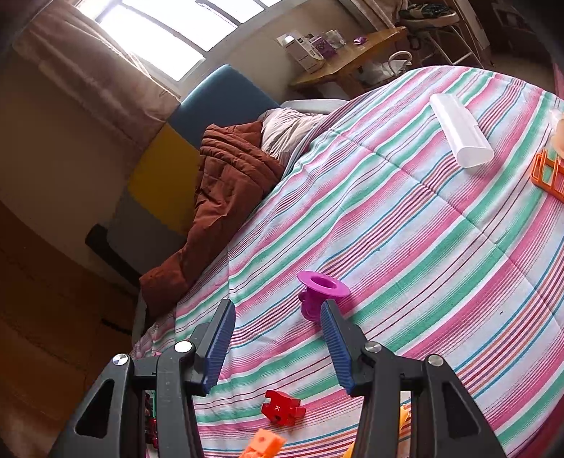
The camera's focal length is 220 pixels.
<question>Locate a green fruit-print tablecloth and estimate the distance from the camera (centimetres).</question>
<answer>I can't spot any green fruit-print tablecloth.</answer>
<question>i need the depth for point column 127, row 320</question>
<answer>That's 118 centimetres.</answer>
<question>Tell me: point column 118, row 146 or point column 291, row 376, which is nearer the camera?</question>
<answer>Point column 291, row 376.</answer>
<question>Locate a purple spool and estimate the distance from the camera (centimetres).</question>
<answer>column 318, row 293, 20 centimetres</answer>
